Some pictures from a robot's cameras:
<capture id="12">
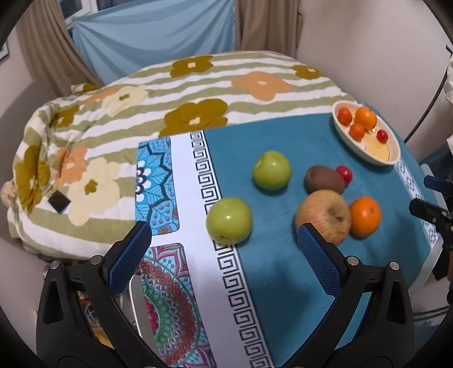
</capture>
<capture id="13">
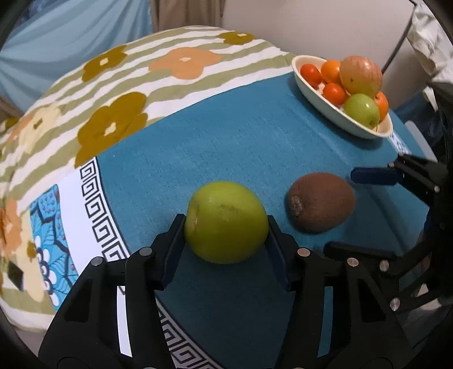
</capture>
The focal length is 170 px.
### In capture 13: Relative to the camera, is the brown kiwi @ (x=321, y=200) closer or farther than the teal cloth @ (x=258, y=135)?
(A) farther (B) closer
B

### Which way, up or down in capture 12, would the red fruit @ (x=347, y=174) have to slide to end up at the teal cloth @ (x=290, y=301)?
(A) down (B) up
A

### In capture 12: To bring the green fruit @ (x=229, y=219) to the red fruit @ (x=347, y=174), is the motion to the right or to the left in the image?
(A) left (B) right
B

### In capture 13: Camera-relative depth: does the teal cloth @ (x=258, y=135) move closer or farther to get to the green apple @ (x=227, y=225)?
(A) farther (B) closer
B

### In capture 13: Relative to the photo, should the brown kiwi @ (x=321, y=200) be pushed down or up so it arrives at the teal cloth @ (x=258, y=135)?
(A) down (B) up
B

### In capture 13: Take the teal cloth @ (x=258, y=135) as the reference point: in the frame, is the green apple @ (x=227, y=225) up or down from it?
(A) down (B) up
A

